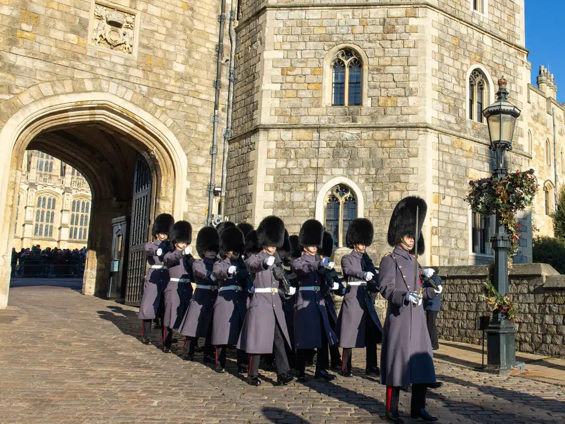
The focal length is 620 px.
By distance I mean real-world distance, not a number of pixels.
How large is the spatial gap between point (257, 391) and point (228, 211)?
9.22m

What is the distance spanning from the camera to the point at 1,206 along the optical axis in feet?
44.8

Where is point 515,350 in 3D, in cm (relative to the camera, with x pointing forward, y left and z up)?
(1059, -403, -240)

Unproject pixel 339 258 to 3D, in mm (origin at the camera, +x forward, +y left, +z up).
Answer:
(14456, -1325, -1074)

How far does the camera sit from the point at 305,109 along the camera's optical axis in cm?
1532

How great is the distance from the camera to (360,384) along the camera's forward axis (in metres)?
7.90

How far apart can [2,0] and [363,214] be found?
929 centimetres

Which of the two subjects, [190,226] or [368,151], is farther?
[368,151]

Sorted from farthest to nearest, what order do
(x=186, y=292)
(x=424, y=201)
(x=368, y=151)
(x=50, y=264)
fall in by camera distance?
(x=50, y=264)
(x=368, y=151)
(x=186, y=292)
(x=424, y=201)

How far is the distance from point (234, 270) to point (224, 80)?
9835 millimetres

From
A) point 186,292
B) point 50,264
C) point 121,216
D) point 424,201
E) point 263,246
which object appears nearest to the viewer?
point 424,201

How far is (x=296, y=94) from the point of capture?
15427mm

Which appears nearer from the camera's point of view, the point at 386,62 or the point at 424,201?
the point at 424,201

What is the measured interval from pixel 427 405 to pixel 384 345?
1083mm

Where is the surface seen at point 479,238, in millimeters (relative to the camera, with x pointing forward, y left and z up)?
(15340, -4924, -673)

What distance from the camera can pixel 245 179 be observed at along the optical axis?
1566cm

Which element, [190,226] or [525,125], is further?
[525,125]

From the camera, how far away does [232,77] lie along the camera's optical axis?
16.9m

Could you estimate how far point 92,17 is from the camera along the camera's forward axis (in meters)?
15.2

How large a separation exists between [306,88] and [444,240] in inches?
197

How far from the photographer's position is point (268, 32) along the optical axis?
15717 millimetres

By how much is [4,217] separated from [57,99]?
2932 millimetres

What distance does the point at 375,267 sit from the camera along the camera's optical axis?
882cm
